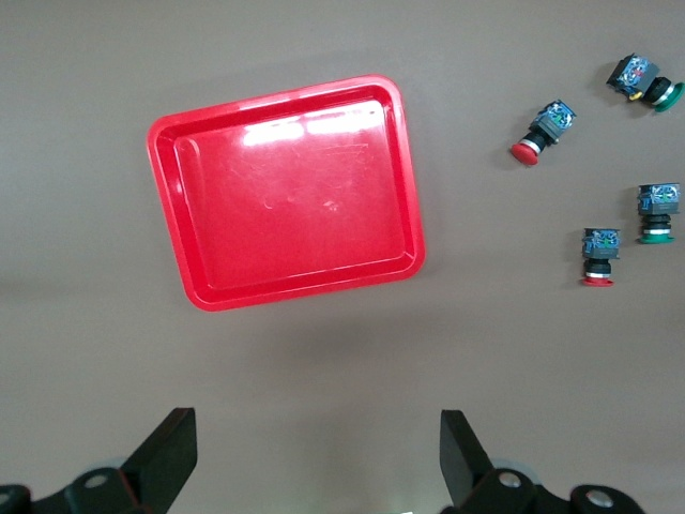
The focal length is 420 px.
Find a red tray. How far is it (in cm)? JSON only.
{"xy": [289, 190], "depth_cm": 56.4}
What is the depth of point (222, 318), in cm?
60.6
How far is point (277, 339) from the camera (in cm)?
61.1
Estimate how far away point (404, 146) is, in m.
0.524
